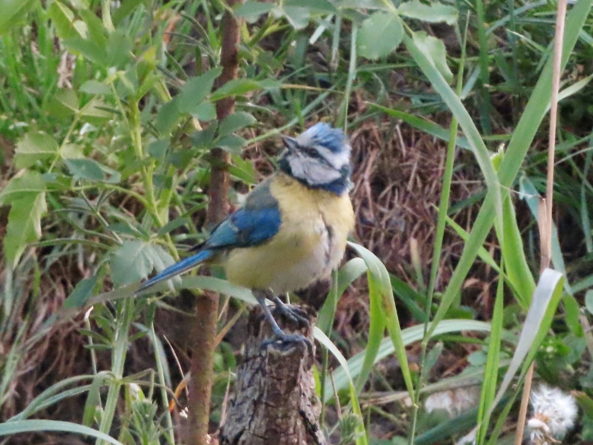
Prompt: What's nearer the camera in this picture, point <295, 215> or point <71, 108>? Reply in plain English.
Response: Going with point <71, 108>.

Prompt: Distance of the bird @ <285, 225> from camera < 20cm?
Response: No

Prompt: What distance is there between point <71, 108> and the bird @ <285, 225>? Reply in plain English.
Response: Close to 10.1cm.

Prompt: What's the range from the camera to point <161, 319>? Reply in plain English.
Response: Around 55.2cm.

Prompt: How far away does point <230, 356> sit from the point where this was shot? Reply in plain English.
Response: Maybe 54.3cm.

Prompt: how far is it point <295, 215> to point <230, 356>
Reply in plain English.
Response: roughly 14.1cm

